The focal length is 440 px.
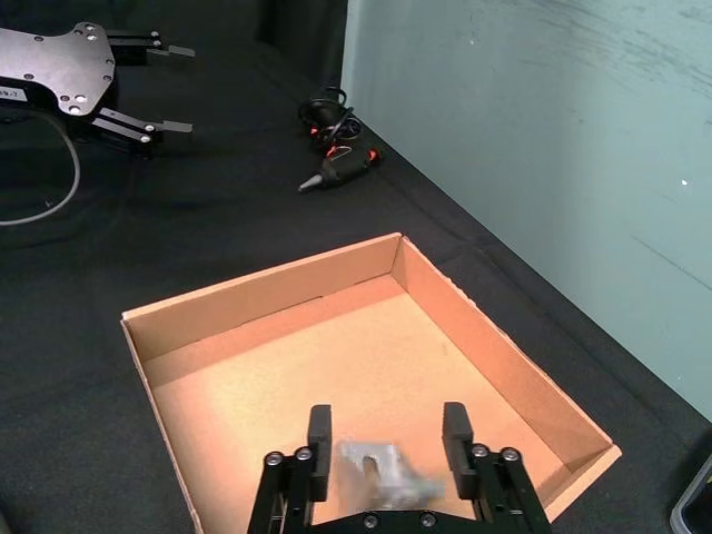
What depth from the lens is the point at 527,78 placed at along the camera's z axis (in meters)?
0.663

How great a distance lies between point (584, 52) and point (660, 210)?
233 mm

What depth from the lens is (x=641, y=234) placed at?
578 mm

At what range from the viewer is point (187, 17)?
743 millimetres

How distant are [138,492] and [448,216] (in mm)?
349

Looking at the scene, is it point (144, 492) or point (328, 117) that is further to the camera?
point (328, 117)

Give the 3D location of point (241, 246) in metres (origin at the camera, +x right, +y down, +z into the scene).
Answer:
(-0.092, -0.018, 0.357)

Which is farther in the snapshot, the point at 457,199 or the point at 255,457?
the point at 457,199

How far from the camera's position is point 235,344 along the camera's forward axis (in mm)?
285

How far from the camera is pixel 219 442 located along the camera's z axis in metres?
0.239

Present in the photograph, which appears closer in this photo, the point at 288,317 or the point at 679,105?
the point at 288,317

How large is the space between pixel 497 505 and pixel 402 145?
35.84 inches

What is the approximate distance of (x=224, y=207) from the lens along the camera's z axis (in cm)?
38.9

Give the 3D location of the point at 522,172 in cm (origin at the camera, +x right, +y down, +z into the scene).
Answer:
(27.3, -15.6, 71.5)

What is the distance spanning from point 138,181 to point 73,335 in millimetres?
173

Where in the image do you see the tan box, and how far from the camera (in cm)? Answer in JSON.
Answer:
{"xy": [257, 290], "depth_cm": 28.6}

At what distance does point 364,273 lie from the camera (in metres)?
0.343

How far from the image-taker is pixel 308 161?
47.4cm
